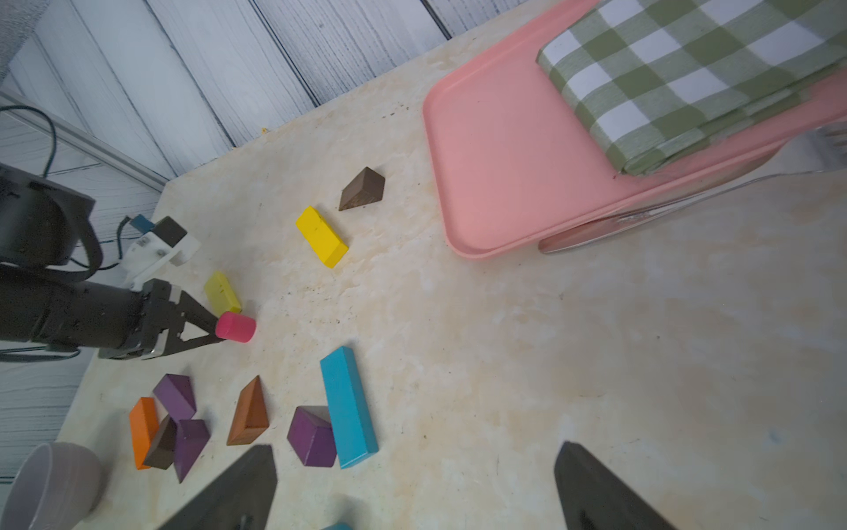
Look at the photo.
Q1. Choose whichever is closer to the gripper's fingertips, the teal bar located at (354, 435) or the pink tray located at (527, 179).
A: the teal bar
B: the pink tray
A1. A

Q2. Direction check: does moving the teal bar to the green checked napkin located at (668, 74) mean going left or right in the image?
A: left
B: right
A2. B

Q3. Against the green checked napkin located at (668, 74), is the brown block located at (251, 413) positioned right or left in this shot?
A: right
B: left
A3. B

